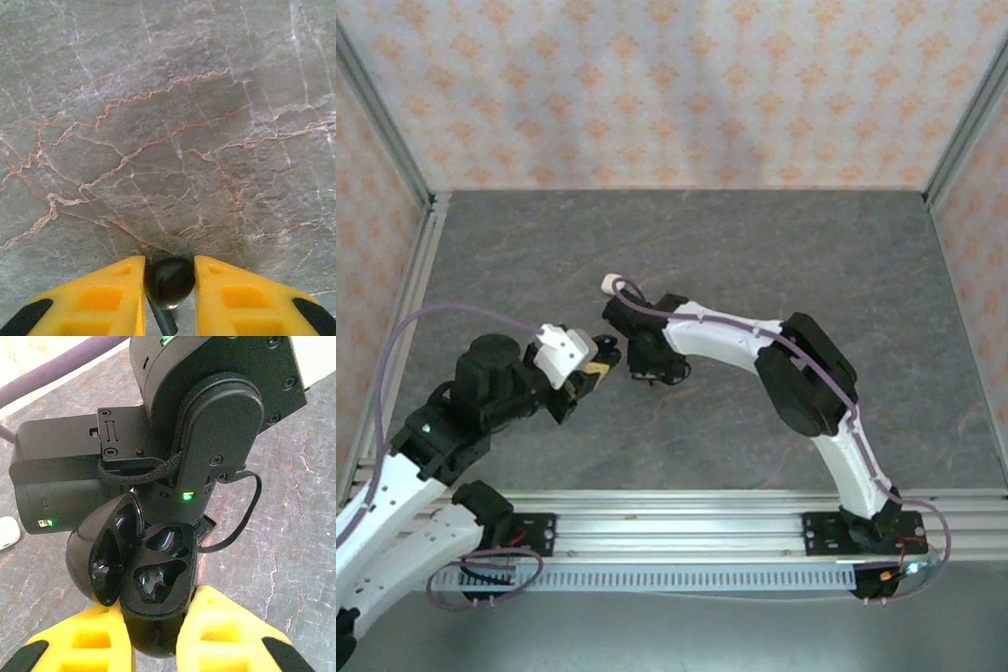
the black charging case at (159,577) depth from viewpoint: 8.7 cm
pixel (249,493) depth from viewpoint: 41.0 cm
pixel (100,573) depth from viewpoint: 7.7 cm
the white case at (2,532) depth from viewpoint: 36.5 cm
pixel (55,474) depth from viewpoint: 14.3 cm
